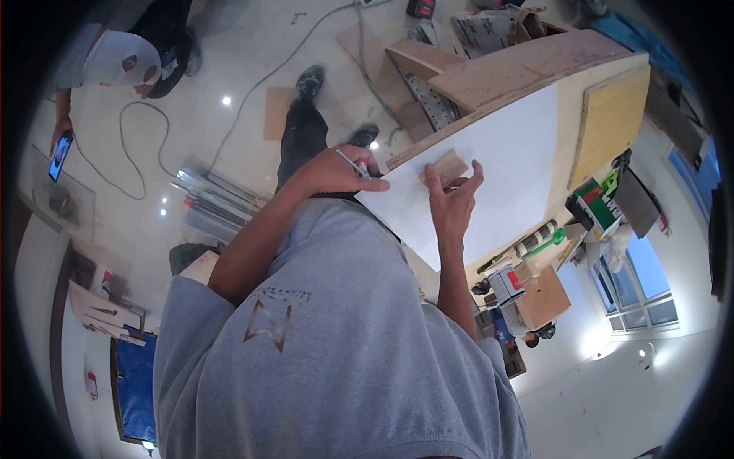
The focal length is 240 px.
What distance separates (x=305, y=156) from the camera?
21.39 inches

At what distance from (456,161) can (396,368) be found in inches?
14.04

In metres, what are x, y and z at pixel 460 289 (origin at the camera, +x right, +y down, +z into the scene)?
(0.166, 0.087, 0.403)

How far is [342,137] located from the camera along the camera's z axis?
3.895ft

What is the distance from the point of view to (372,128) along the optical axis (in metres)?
1.173

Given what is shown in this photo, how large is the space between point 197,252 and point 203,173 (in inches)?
17.18

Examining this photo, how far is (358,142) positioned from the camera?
3.741 feet

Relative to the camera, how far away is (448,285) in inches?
16.23

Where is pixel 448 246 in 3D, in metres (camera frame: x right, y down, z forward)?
(0.136, 0.009, 0.398)

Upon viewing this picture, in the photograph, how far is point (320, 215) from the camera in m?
0.444

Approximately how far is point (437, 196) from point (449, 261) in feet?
0.383

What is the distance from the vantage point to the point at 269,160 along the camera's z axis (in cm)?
112.8

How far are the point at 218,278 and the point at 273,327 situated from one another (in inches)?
6.55

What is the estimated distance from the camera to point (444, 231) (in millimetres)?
396

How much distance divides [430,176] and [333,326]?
0.318m

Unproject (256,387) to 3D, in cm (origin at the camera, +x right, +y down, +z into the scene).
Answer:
(-8.7, 11.2, 13.8)

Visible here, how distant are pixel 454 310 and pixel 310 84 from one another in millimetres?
1015

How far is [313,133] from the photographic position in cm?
59.4
